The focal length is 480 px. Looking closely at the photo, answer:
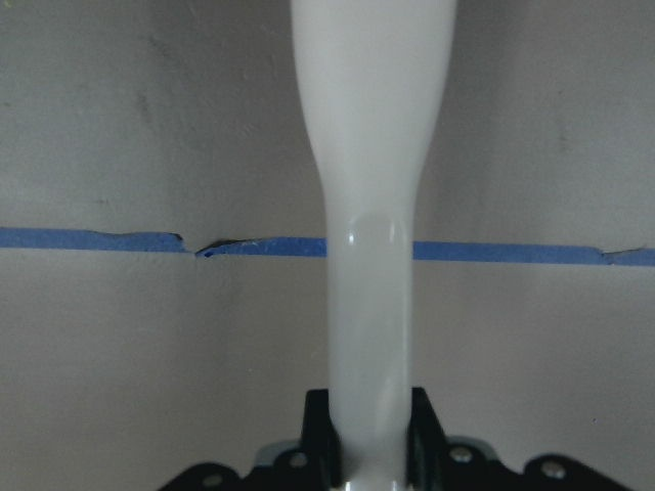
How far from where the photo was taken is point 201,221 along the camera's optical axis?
0.203m

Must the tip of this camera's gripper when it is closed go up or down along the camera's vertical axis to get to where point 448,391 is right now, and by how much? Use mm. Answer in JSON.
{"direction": "down", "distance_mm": 23}

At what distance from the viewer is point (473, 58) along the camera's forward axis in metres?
0.172

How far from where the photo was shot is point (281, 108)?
0.179m

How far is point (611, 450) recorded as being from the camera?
0.301 meters

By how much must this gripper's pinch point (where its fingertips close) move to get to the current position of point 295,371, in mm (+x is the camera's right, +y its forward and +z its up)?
(-30, 92, -8)

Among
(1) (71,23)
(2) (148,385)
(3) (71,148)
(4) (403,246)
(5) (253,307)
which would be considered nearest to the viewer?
(4) (403,246)

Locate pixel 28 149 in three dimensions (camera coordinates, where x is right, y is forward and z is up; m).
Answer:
(-0.116, 0.183, 0.038)

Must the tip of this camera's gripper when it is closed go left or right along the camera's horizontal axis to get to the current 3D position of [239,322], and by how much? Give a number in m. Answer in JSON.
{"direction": "left", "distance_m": 0.056}

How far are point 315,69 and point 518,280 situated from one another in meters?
0.154

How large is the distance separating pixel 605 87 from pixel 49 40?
202mm

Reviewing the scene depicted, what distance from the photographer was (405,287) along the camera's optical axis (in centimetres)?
13.1

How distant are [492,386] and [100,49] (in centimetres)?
24.6

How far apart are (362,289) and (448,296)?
0.113 m

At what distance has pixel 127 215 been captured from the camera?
0.655ft

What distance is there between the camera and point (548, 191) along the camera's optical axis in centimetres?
20.2

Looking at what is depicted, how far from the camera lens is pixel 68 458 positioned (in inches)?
11.06

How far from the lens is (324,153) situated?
0.126 m

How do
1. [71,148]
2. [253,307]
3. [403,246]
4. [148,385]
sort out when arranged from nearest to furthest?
[403,246] → [71,148] → [253,307] → [148,385]

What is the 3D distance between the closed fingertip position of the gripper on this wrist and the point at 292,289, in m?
0.079

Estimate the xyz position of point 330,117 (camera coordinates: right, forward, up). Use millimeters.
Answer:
(0, 122, 33)

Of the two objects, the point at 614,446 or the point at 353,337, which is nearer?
the point at 353,337

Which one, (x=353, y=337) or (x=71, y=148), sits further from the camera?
(x=71, y=148)

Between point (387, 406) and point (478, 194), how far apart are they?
0.349 ft

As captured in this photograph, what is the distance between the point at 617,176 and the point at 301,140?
0.134 m

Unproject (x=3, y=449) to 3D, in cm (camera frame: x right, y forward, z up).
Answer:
(-18.9, 27.4, -11.8)

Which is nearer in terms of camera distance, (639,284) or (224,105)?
(224,105)
